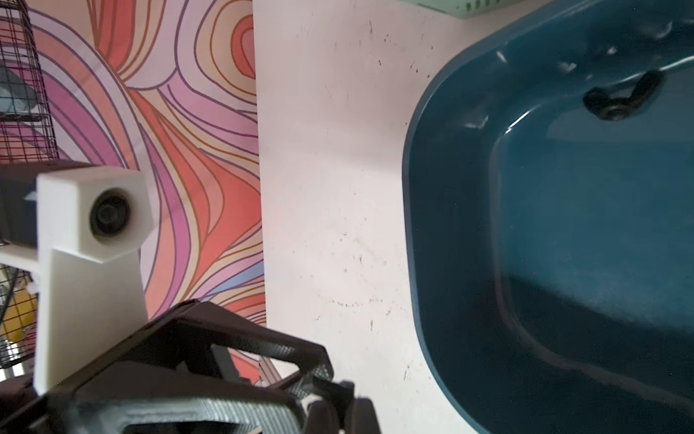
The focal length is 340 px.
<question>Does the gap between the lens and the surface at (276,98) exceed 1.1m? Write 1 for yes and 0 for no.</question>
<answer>0</answer>
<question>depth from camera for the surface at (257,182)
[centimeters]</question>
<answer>It's roughly 62.9cm from the lens.</answer>
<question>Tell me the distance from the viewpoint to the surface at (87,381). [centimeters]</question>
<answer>I'd say 12.8cm.</answer>
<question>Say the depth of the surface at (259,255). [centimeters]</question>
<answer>It's roughly 65.7cm from the lens.</answer>
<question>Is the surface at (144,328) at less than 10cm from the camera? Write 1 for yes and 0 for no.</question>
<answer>0</answer>
